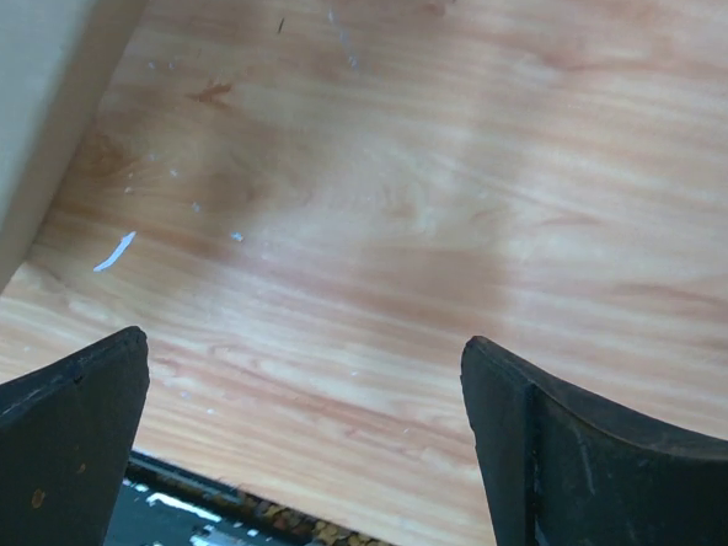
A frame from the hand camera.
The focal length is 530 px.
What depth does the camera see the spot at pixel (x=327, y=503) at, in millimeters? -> It's 282 mm away.
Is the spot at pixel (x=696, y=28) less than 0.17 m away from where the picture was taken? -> no
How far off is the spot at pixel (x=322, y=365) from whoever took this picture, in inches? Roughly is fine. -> It's roughly 11 in from the lens.
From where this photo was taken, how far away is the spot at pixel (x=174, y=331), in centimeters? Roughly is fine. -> Around 28 cm.
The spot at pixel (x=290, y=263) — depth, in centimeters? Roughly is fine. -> The depth is 26 cm.
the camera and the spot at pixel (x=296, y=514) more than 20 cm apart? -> yes
